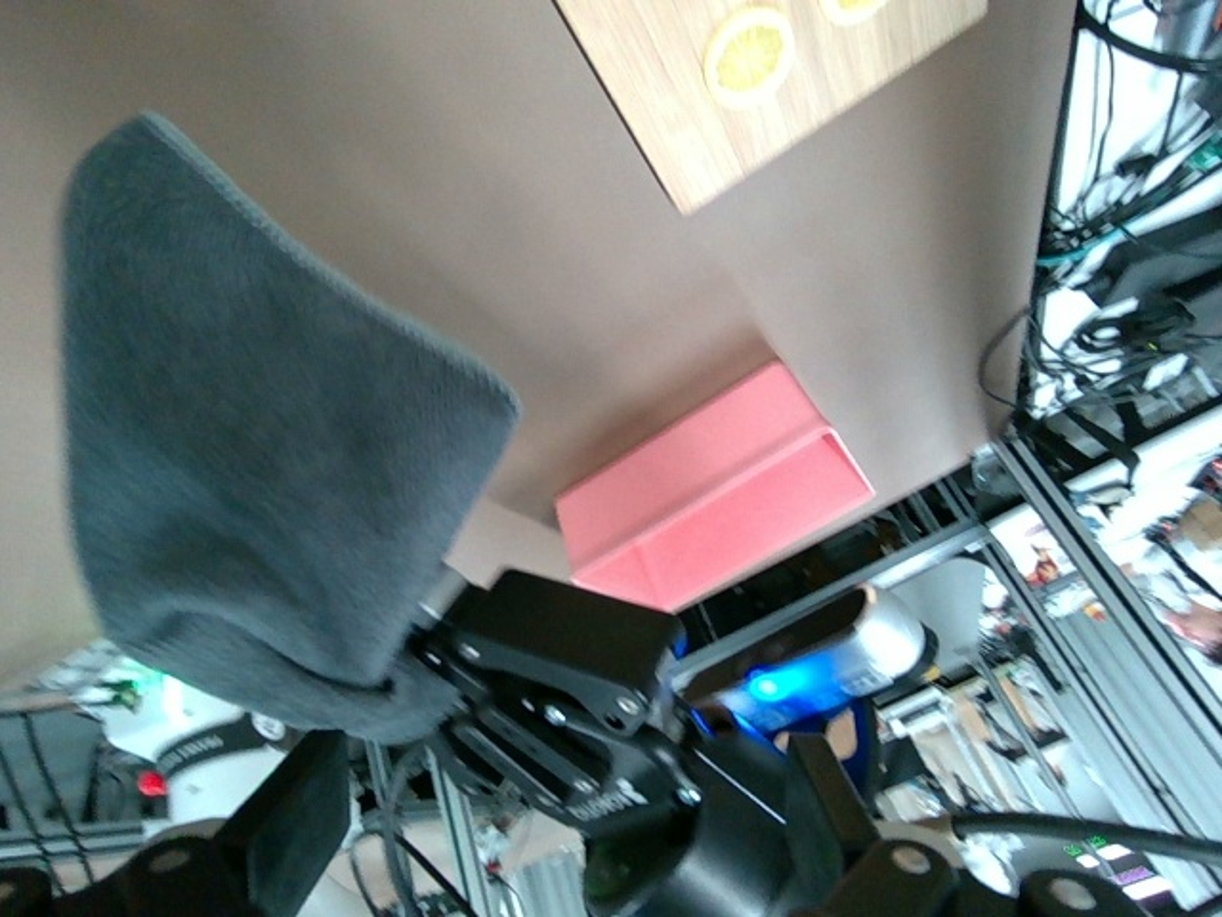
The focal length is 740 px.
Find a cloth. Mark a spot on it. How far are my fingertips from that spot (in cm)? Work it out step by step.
Where the fingertips would meet: pixel (570, 746), depth ~ 16.4 cm
Cloth: pixel (287, 447), depth ~ 19.4 cm
Ahead = object depth - fingertip depth = 19.4 - 16.4 = 3.0 cm
Right of the fingertips ~ -7.7 cm
Down from the fingertips ~ -6.7 cm
Straight-line distance = sqrt(ahead**2 + right**2 + down**2) = sqrt(3.0**2 + (-7.7)**2 + (-6.7)**2) = 10.6 cm
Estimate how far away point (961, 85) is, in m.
0.56
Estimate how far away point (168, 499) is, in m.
0.20
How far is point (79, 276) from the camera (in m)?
0.18
